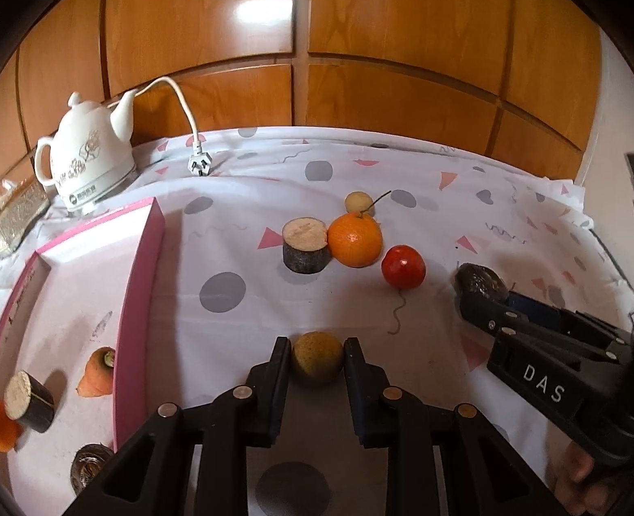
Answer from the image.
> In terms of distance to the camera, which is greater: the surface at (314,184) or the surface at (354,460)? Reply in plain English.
Out of the surface at (314,184) and the surface at (354,460), the one further from the camera is the surface at (314,184).
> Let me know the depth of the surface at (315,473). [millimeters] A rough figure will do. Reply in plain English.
Along the camera's viewing axis, the surface at (315,473) is 77 mm out.
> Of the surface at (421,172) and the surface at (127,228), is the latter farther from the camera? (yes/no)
no
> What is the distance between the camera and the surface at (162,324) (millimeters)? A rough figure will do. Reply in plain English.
Looking through the camera, the surface at (162,324) is about 126 mm away.
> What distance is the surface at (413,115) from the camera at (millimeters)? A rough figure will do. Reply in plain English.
The camera sees the surface at (413,115) at a depth of 366 mm.
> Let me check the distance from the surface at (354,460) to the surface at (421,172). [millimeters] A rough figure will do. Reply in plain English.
The direct distance between the surface at (354,460) and the surface at (421,172) works out to 295 mm.
